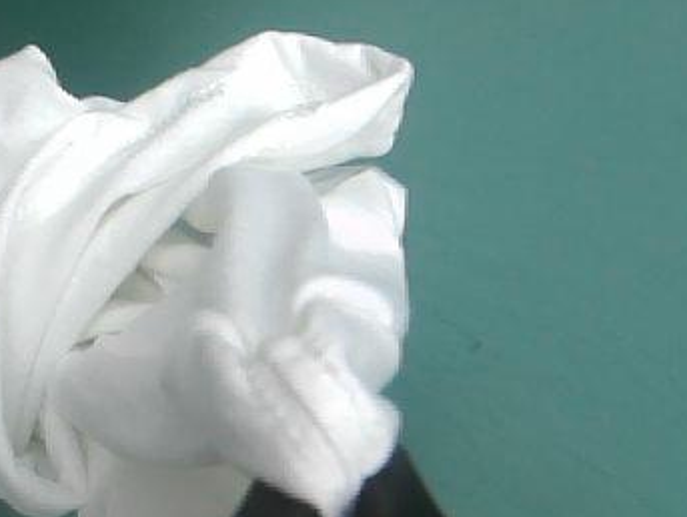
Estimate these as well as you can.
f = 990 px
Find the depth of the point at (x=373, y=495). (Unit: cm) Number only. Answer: 10.3
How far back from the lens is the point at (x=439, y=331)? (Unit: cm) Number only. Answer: 32.4
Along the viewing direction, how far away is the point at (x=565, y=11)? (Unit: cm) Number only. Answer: 33.6
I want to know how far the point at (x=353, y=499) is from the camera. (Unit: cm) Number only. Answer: 10.4
